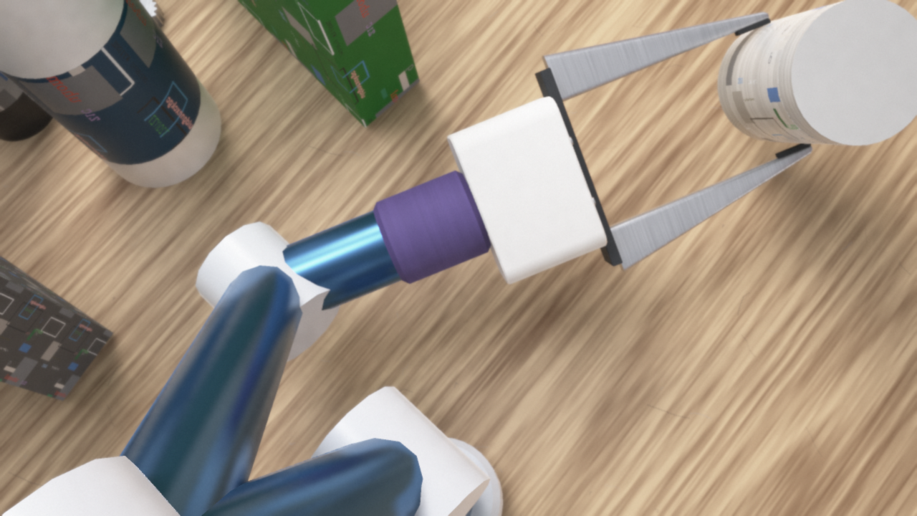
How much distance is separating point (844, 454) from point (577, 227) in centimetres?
22.5

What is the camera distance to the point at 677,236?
49.1cm

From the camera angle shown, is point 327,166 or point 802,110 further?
point 327,166

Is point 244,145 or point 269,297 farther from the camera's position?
point 244,145

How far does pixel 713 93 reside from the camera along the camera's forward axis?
2.017 feet

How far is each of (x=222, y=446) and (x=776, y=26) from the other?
34.7 centimetres

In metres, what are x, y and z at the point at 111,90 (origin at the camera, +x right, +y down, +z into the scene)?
(-0.204, -0.098, 0.520)

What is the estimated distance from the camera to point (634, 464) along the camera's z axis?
1.778 ft

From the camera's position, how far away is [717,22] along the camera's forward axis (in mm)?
476

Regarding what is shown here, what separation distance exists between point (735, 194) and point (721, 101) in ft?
0.192

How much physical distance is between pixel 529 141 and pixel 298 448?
25.4cm

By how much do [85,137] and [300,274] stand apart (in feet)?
0.663

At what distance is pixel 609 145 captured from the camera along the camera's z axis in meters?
0.611

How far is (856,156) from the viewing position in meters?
0.590

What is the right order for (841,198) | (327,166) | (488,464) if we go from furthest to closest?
(327,166) > (841,198) > (488,464)

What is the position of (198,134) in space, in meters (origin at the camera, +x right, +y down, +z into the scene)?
(-0.180, -0.086, 0.613)

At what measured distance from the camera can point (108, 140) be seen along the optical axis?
563mm

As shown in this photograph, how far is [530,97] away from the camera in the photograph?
62.8 cm

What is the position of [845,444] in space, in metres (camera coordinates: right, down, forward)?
(0.233, 0.112, 0.533)

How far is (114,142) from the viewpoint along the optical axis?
1.859 ft

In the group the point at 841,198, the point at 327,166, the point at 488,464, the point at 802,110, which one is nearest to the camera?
the point at 802,110

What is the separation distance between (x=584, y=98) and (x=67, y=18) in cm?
33.5
